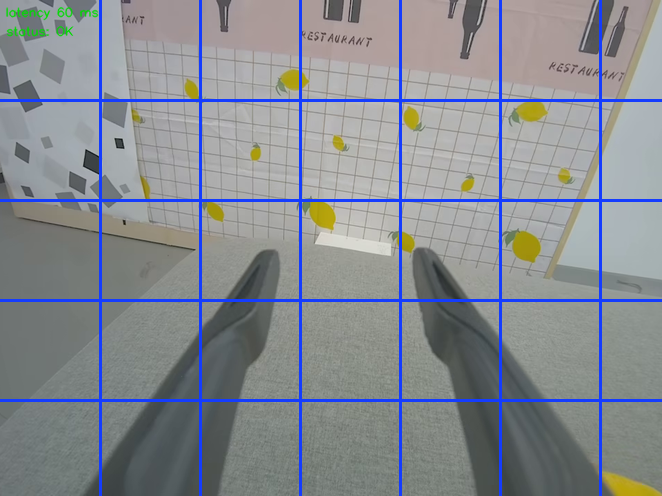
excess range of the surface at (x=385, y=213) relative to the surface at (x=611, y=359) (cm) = 65.2
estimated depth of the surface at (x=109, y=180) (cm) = 105.4
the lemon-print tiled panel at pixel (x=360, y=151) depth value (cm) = 89.7
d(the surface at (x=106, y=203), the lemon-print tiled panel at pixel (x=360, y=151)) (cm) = 85.3
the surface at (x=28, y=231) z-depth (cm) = 116.6
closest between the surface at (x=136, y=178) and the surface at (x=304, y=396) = surface at (x=304, y=396)
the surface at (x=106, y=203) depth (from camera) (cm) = 109.6
